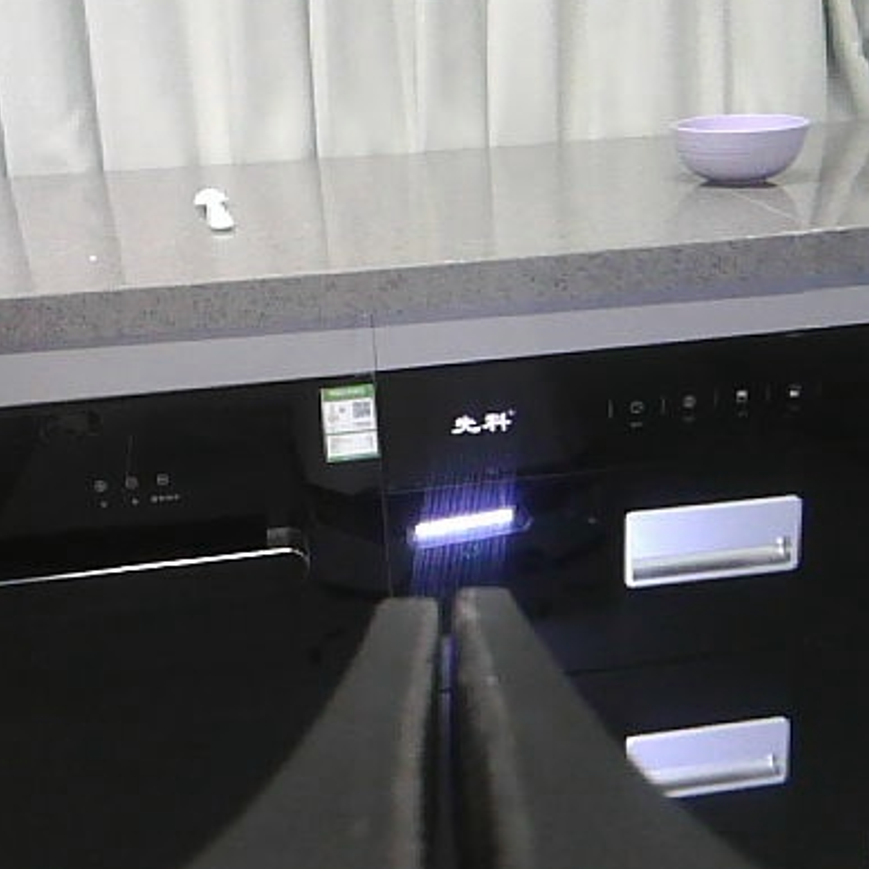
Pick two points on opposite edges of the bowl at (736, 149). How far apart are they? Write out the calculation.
Real span ≈ 11.6 cm
Edge pixels: (677, 149), (800, 149)
Span in pixels = 800 - 677 = 123 px
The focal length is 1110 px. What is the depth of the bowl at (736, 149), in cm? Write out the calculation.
Depth = focal length * real span / span in pixels = 1110 * 11.6 / 123 = 104.7 cm
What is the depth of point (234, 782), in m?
1.005
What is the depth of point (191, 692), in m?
0.969
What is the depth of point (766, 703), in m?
1.076
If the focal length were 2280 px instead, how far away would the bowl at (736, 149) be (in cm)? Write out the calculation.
Depth = focal length * real span / span in pixels = 2280 * 11.6 / 123 = 215.0 cm
